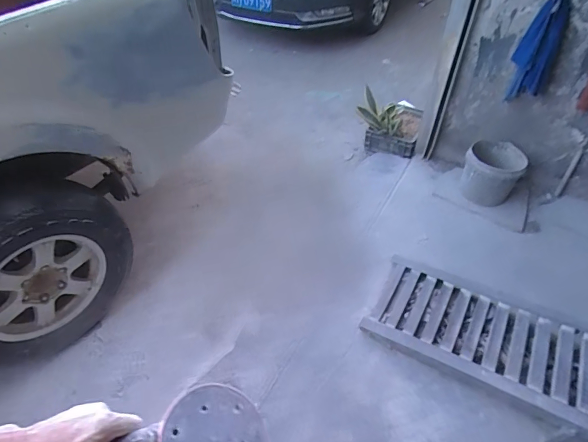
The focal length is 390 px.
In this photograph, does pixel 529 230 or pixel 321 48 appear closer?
pixel 529 230

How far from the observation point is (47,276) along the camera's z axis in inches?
44.80

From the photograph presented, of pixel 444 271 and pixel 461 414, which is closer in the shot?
pixel 461 414

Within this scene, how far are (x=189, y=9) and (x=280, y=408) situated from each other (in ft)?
3.838

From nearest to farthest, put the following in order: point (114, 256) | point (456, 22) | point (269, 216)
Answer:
point (456, 22)
point (114, 256)
point (269, 216)

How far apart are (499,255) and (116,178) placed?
4.414 ft

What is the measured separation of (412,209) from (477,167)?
0.955 ft

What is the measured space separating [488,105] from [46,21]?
1320mm

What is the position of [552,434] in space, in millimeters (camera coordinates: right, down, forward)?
(677, 557, 1127)

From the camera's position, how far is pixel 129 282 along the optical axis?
155.1 centimetres

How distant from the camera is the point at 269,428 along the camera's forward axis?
1.232m

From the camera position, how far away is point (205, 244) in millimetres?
1690

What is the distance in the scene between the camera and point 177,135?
123.9 cm

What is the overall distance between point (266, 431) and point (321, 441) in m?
0.166

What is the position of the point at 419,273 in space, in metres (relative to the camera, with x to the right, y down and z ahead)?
(0.453, 0.185, 1.469)

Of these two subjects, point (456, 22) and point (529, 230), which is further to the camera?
point (529, 230)

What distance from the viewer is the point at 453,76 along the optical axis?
4.383 feet

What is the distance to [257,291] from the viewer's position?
5.150 feet

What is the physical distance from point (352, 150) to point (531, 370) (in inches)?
41.76

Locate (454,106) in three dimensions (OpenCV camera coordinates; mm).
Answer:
(583, -421, 1433)

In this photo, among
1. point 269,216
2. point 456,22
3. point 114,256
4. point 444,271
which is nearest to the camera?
point 456,22

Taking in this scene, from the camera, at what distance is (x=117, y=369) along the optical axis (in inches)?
52.90

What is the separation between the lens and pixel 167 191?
1.747m
